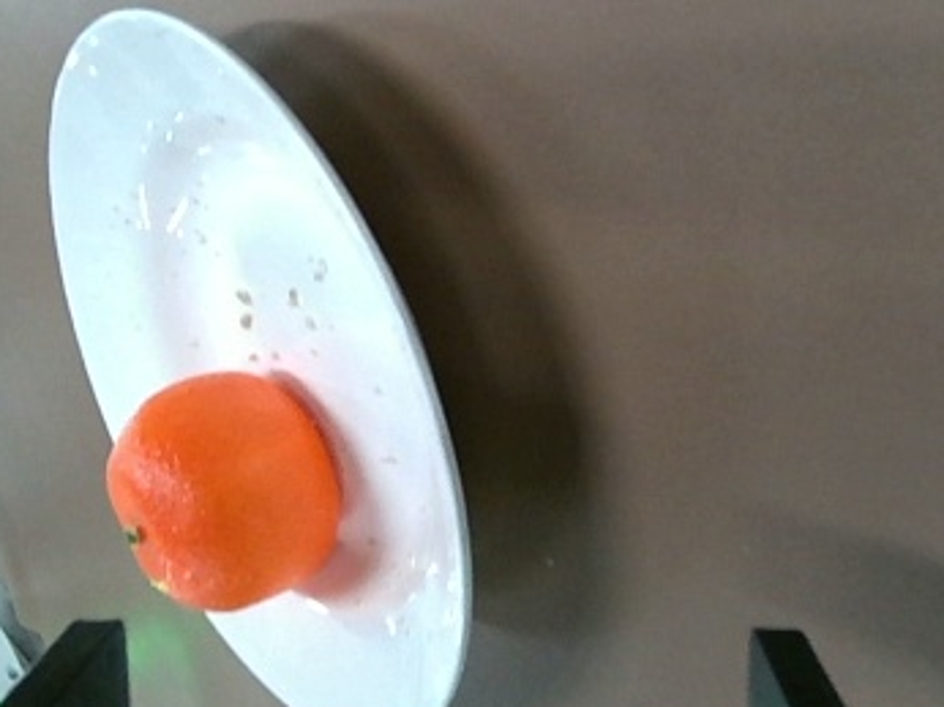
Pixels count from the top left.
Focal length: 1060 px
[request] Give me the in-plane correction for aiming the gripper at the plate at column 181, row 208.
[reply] Approximately 9.8 cm to the left and 5.7 cm up.
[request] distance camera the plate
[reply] Its depth is about 34.7 cm.
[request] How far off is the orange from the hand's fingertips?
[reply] roughly 15.4 cm
